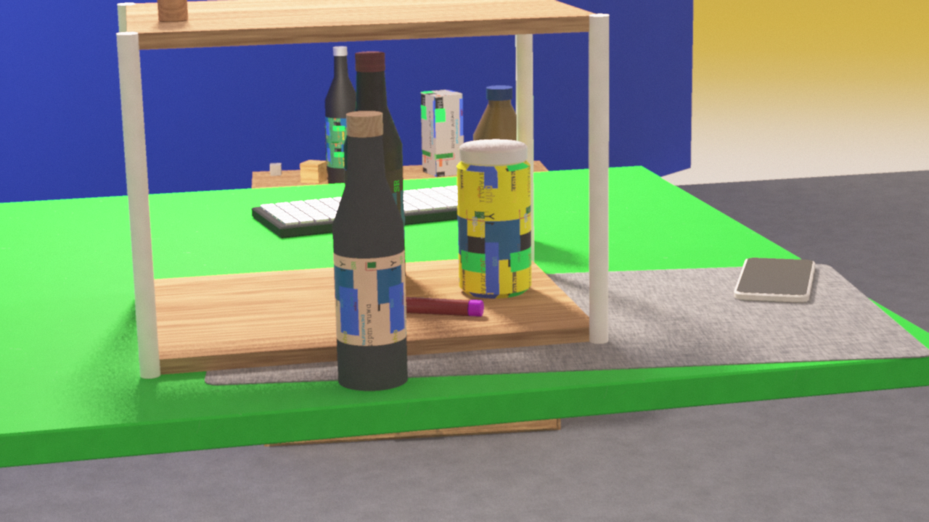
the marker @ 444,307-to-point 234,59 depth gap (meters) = 3.1
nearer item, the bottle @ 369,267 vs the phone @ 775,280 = bottle
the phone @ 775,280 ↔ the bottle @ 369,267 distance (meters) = 0.5
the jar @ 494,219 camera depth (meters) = 1.6
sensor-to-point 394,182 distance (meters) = 1.7
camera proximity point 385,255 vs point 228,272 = point 385,255
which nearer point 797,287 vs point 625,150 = point 797,287
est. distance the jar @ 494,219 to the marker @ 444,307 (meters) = 0.1
